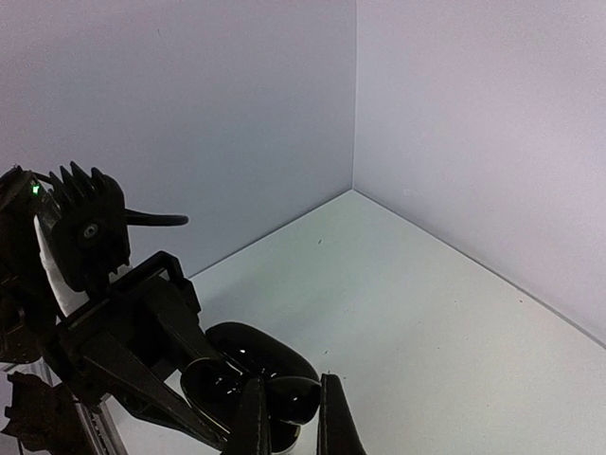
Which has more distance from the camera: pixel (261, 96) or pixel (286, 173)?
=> pixel (286, 173)
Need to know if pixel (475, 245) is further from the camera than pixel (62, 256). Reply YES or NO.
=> YES
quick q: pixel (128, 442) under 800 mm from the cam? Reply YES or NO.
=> YES
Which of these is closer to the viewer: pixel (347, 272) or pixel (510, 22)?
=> pixel (510, 22)
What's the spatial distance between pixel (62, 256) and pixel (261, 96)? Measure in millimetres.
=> 498
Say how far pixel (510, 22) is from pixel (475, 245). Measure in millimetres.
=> 441
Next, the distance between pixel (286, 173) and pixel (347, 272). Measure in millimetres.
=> 235
